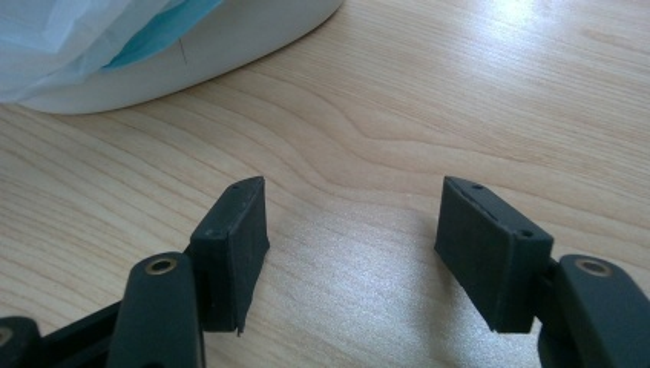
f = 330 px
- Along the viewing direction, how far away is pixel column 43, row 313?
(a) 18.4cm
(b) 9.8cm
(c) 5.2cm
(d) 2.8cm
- b
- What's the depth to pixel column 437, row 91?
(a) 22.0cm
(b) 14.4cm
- b
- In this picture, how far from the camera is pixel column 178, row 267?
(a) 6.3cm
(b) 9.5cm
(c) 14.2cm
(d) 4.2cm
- a
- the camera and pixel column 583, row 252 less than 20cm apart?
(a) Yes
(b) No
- a
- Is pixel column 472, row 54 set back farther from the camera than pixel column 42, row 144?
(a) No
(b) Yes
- b
